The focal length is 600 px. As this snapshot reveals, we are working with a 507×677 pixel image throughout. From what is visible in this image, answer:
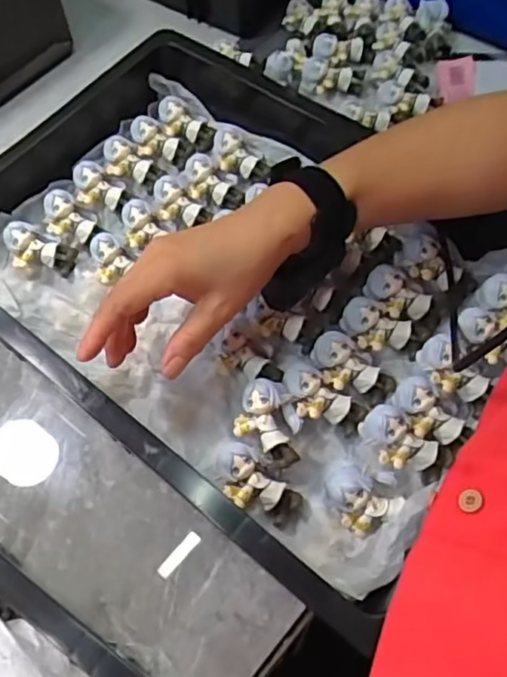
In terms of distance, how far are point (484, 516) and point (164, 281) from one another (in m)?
0.211

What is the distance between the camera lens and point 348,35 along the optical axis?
545 millimetres

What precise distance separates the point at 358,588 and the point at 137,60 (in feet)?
1.389

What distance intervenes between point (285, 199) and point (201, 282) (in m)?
0.072

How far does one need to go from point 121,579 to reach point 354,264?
0.280 m

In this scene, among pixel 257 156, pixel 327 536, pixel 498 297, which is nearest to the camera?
pixel 327 536

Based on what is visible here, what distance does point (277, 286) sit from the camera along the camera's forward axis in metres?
0.404

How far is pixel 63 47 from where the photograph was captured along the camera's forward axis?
0.569m

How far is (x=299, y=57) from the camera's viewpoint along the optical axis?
538mm

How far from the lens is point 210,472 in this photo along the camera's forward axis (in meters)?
0.404

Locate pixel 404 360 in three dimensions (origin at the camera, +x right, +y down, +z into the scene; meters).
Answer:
(0.108, 0.016, 0.433)

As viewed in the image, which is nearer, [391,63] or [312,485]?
[312,485]

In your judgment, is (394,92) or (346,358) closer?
(346,358)

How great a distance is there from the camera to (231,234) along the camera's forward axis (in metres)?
0.363

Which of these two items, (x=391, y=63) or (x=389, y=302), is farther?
(x=391, y=63)

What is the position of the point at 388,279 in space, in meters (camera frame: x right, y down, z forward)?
(0.097, -0.042, 0.434)

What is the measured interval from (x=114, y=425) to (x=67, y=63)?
401 millimetres

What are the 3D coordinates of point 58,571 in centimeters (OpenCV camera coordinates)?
(-13.5, 16.1, 40.2)

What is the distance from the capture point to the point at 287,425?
40.8 centimetres

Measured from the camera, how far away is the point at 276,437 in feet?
1.276

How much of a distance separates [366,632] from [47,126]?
424 millimetres

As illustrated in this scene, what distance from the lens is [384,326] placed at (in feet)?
1.397

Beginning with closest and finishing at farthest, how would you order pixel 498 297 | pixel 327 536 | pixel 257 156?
1. pixel 327 536
2. pixel 498 297
3. pixel 257 156
